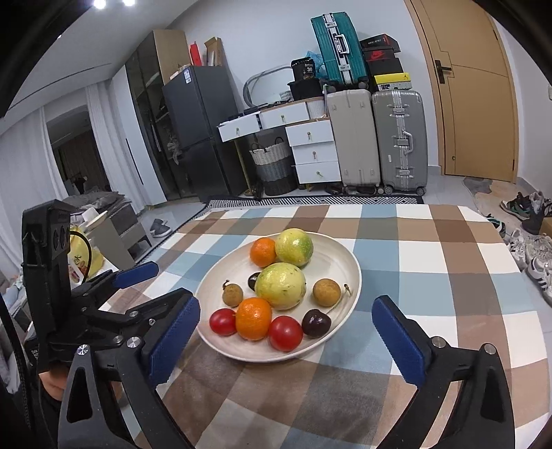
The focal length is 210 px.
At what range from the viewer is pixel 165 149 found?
2.100m

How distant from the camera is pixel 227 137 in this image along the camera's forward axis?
63.36 inches

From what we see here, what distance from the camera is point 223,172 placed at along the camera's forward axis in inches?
73.59

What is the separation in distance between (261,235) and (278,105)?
4.686ft

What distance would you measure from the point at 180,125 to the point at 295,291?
2.236m

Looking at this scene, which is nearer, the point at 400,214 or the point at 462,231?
the point at 462,231

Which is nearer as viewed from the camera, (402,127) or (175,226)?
(402,127)

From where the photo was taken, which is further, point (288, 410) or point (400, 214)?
point (400, 214)

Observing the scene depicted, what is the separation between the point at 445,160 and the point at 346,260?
1903 mm

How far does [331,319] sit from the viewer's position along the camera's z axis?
19.4 cm

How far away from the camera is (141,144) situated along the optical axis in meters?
2.149

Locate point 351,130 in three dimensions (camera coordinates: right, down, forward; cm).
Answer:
(43.4, -72.7, 123.5)

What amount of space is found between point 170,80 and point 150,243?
167.7cm

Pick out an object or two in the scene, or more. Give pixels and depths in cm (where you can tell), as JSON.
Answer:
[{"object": "dark fridge", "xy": [197, 131], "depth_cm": 170.4}, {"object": "curtain", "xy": [24, 152]}, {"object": "pale tiled floor", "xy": [445, 187], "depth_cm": 129.1}]

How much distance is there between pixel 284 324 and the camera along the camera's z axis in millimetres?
171

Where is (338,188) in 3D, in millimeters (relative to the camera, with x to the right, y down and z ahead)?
(401, -389, 1563)

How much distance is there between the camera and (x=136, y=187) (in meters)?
2.745

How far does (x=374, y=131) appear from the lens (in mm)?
1172
